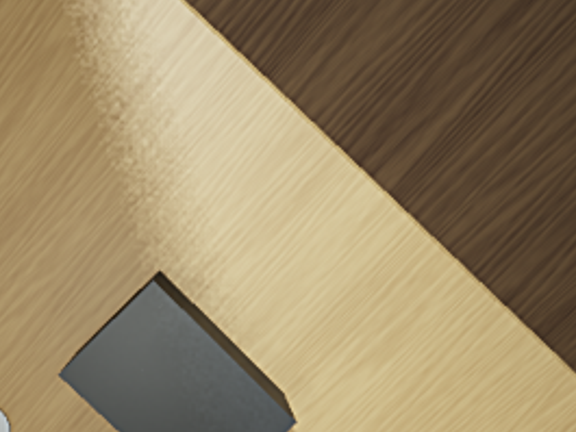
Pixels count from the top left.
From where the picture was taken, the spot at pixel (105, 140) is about 221 millimetres away.
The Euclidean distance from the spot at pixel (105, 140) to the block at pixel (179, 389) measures 107 millimetres.
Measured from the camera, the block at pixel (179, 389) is 196 millimetres away.
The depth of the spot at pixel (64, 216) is 219 millimetres.
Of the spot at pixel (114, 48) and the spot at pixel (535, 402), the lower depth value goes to the spot at pixel (114, 48).
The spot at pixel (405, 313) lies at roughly 244 millimetres from the camera.
